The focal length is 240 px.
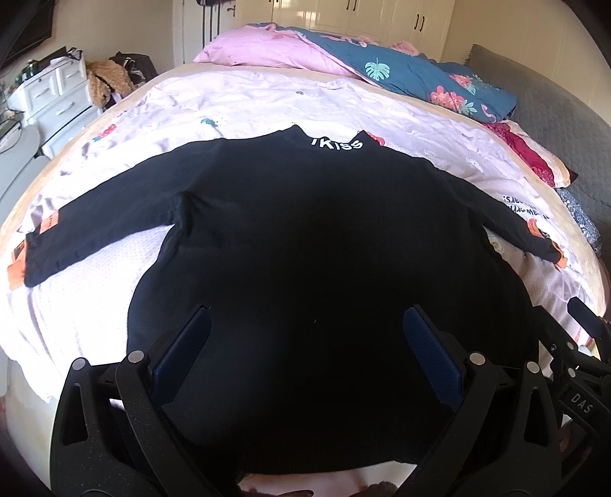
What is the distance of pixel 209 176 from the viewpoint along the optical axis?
269 millimetres

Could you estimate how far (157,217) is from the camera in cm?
21.5

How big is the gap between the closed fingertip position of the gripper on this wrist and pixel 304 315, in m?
0.05

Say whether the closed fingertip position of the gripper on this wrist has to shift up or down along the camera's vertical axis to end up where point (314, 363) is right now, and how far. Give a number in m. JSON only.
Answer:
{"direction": "down", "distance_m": 0.051}

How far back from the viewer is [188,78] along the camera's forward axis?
501mm

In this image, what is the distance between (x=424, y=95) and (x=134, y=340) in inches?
48.87

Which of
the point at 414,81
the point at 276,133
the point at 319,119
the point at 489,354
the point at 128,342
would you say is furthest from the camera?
the point at 414,81

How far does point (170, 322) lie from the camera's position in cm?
14.7

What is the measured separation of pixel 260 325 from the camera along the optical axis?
16.4 centimetres

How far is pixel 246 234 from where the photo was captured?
0.22 meters

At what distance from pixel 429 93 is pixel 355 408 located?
1.20 metres

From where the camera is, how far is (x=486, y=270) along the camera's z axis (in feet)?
0.72

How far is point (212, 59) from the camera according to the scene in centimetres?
89.5

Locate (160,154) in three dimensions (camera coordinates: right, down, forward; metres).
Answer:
(-0.209, -0.128, 0.275)

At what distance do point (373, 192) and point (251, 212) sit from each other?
0.16m

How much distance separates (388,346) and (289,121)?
41.4 centimetres

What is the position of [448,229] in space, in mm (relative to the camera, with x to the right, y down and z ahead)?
(186, -19, 264)

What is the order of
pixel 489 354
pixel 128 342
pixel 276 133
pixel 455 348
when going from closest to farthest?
pixel 455 348
pixel 128 342
pixel 489 354
pixel 276 133

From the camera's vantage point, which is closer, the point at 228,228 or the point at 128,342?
the point at 128,342

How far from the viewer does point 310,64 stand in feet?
2.92

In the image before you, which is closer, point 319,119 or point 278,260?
point 278,260

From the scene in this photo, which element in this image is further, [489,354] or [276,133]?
[276,133]

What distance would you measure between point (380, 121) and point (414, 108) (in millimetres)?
232

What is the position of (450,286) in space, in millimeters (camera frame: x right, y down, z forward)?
(149, 44, 207)

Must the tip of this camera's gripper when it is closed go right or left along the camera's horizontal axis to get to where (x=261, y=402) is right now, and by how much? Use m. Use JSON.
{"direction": "left", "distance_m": 0.030}

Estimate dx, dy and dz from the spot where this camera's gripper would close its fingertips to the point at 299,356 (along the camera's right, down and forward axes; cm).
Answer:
(-0.4, 4.6, 2.6)

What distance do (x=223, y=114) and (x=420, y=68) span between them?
94.2cm
